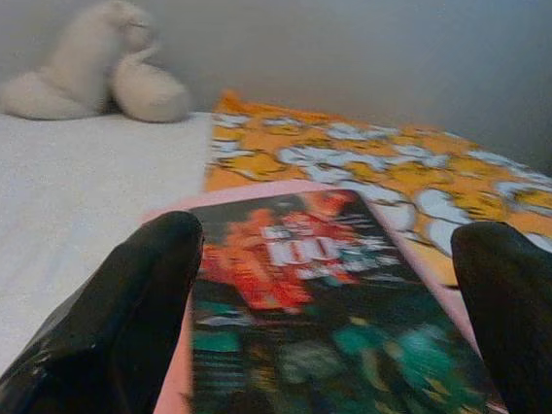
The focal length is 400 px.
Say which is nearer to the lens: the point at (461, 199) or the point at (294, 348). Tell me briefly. Closer: the point at (294, 348)
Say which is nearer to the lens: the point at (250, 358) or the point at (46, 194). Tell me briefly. Closer: the point at (250, 358)
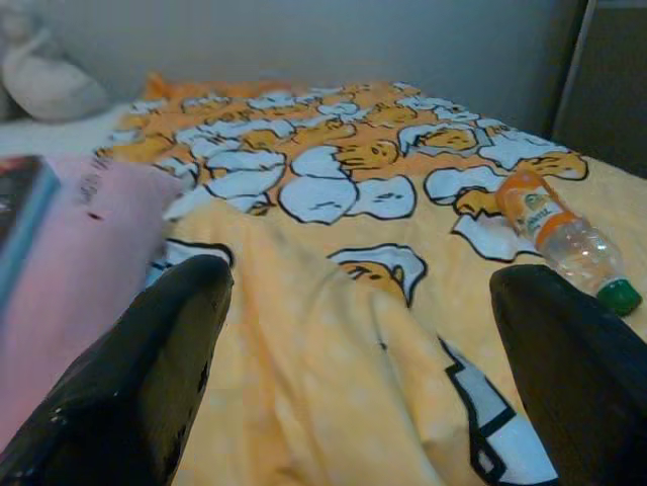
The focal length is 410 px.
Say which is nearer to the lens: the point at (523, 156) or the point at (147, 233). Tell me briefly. Closer: the point at (147, 233)
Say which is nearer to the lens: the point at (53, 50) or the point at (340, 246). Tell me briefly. Closer: the point at (340, 246)
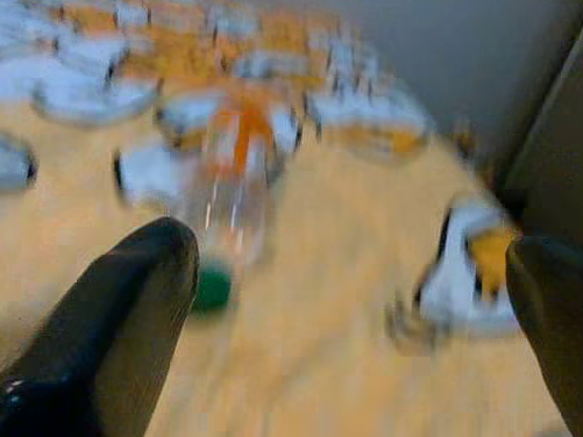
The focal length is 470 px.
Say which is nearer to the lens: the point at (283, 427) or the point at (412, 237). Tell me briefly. Closer: the point at (283, 427)
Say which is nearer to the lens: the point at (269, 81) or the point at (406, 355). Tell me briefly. Closer: the point at (406, 355)
